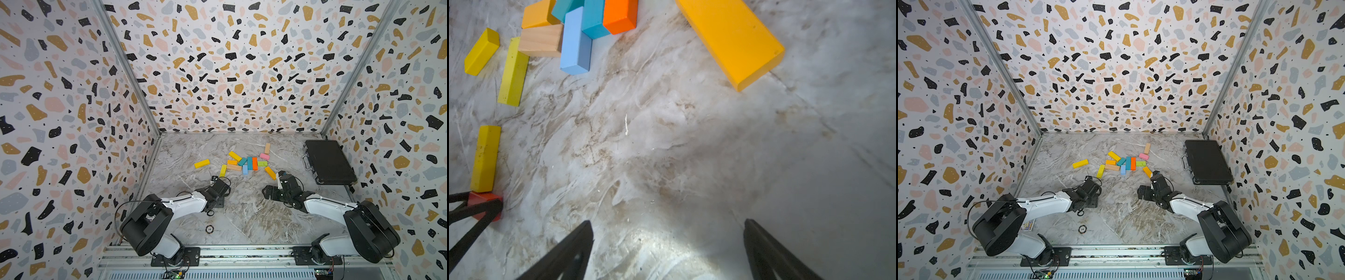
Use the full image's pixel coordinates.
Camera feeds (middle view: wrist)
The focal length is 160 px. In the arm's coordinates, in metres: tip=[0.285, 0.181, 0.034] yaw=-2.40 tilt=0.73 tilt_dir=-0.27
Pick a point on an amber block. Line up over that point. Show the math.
Amber block: at (732, 41)
Spot straight below the gripper: (683, 217)
Offset right in the image ≈ 0.039 m
Offset up in the image ≈ 0.108 m
Image right, in the arm's axes = (cos(yaw), sin(yaw)) = (cos(-2.40), sin(-2.40)) = (-0.737, -0.675)
Image up, in the arm's axes = (-sin(yaw), cos(yaw)) = (0.675, -0.737)
Move = offset right × image right + offset up × image up = 0.039 × (-0.737, -0.675) + 0.108 × (0.675, -0.737) = (0.044, -0.106) m
New position = tip + move = (0.285, 0.181) + (0.044, -0.106) = (0.329, 0.075) m
Distance to move = √(0.044² + (-0.106)²) = 0.115 m
Lined up to begin with (within 0.02 m)? 0.115 ≥ 0.02, so no
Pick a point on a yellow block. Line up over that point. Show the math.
Yellow block: at (485, 158)
Spot straight below the gripper: (683, 217)
Offset right in the image ≈ -0.292 m
Offset up in the image ≈ 0.041 m
Image right, in the arm's axes = (cos(yaw), sin(yaw)) = (cos(-2.40), sin(-2.40)) = (-0.737, -0.675)
Image up, in the arm's axes = (-sin(yaw), cos(yaw)) = (0.675, -0.737)
Move = offset right × image right + offset up × image up = -0.292 × (-0.737, -0.675) + 0.041 × (0.675, -0.737) = (0.243, 0.167) m
New position = tip + move = (0.285, 0.181) + (0.243, 0.167) = (0.528, 0.348) m
Distance to move = √(0.243² + 0.167²) = 0.295 m
Lined up to begin with (within 0.02 m)? 0.295 ≥ 0.02, so no
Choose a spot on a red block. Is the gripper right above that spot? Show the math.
Red block: at (484, 198)
Spot straight below the gripper: (683, 217)
Offset right in the image ≈ -0.271 m
Offset up in the image ≈ -0.010 m (measured parallel to the ground, though from here the point appears above the landing spot)
Image right, in the arm's axes = (cos(yaw), sin(yaw)) = (cos(-2.40), sin(-2.40)) = (-0.737, -0.675)
Image up, in the arm's axes = (-sin(yaw), cos(yaw)) = (0.675, -0.737)
Move = offset right × image right + offset up × image up = -0.271 × (-0.737, -0.675) + (-0.010) × (0.675, -0.737) = (0.193, 0.190) m
New position = tip + move = (0.285, 0.181) + (0.193, 0.190) = (0.478, 0.371) m
Distance to move = √(0.193² + 0.190²) = 0.271 m
Lined up (within 0.02 m)? 0.271 ≥ 0.02, so no
